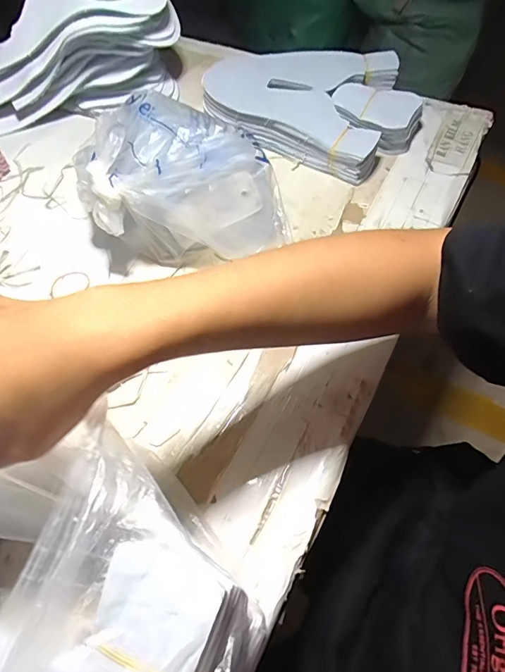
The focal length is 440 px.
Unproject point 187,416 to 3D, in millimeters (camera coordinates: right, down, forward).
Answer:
(-60, 74, 403)

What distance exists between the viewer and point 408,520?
0.439 m

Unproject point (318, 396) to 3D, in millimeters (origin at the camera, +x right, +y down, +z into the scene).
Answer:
(62, 57, 411)

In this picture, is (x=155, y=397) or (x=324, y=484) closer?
(x=324, y=484)

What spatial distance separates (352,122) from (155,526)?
56.1 centimetres

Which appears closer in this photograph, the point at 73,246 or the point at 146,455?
the point at 146,455

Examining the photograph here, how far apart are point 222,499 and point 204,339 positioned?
0.596ft

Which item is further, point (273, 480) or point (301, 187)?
point (301, 187)

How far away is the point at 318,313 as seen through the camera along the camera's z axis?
269 millimetres

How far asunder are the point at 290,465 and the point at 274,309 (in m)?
0.176

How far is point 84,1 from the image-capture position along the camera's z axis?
54.5 cm

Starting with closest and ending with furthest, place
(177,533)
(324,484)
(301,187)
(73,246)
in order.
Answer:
(177,533) → (324,484) → (73,246) → (301,187)

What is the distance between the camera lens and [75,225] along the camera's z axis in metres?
0.535

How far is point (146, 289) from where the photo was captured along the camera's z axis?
0.799 feet

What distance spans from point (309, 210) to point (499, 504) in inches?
15.01

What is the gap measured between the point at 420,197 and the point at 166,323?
0.441m

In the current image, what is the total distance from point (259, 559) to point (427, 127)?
1.977 ft

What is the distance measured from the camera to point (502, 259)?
0.257 meters

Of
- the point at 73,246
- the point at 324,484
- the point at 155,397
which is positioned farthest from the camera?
the point at 73,246

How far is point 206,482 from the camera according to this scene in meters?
0.375

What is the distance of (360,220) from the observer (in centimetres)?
52.9

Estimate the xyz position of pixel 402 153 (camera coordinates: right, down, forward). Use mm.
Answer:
(202, -247, 590)

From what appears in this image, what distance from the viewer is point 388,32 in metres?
1.732
